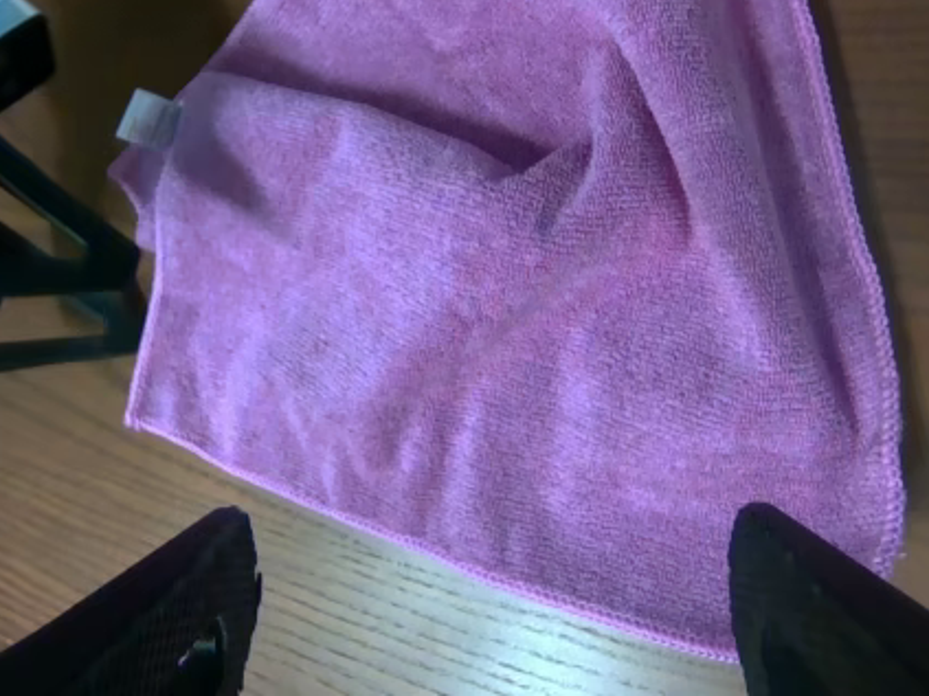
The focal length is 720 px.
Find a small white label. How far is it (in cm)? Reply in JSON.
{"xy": [143, 117], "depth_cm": 26.8}
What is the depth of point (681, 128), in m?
0.195
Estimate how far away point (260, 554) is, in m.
0.272
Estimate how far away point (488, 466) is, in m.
0.238
